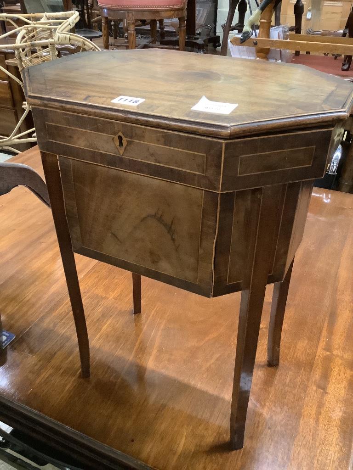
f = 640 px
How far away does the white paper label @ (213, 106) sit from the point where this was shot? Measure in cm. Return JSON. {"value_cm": 117.6}
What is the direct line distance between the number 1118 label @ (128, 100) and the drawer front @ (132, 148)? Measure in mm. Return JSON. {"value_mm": 92}
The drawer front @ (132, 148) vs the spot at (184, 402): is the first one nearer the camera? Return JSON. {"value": true}
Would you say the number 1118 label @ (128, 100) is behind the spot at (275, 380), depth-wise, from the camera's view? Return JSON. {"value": false}
